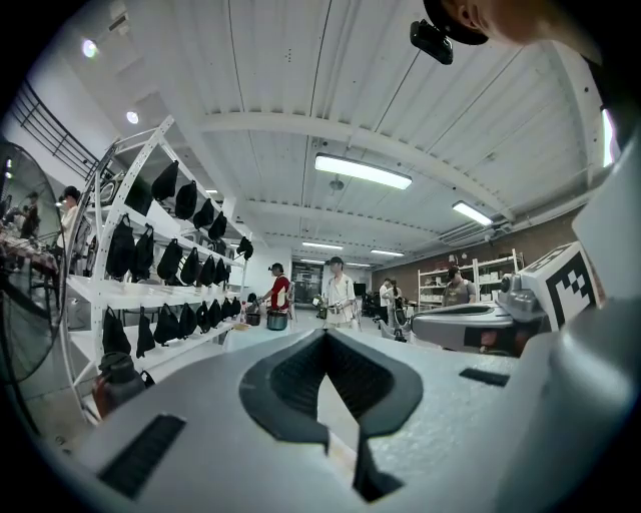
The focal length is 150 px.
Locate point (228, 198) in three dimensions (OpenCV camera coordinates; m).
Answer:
(-1.734, -1.019, 2.459)

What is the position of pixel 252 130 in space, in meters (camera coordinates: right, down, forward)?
(-0.855, -1.519, 1.462)

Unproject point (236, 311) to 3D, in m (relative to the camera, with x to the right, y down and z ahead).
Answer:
(-1.132, 0.764, 1.778)

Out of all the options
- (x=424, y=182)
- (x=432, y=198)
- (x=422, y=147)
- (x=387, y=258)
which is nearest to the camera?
(x=422, y=147)

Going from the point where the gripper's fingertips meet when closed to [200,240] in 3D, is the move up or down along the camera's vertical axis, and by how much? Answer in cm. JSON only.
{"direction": "up", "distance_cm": 18.3}

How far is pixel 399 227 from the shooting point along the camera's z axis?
11.790ft

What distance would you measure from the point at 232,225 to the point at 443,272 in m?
4.955

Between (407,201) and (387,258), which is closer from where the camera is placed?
(407,201)

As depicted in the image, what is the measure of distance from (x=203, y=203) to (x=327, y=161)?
4.254 feet

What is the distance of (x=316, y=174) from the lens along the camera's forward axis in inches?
88.44

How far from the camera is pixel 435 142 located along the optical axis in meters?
1.340

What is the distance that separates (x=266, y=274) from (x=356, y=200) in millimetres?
4120

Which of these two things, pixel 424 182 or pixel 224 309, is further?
pixel 424 182

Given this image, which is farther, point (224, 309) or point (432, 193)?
point (432, 193)

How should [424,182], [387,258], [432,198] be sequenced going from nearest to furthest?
[424,182]
[432,198]
[387,258]

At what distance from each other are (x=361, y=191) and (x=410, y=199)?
38.46 inches

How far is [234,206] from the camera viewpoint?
2.520m

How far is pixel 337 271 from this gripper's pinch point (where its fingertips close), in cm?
205.6

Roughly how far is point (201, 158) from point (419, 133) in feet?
9.031

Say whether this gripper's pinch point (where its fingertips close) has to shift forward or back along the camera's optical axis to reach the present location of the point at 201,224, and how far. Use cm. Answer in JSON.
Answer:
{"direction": "forward", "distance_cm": 89.6}

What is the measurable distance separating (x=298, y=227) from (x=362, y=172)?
3001mm

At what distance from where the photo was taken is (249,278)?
5.307 meters

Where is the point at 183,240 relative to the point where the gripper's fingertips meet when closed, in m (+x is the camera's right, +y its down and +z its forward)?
(-0.972, -0.142, 0.723)

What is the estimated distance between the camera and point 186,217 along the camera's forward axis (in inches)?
31.81

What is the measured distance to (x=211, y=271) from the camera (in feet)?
3.965

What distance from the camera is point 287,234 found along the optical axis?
4911 millimetres

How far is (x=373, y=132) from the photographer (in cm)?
140.3
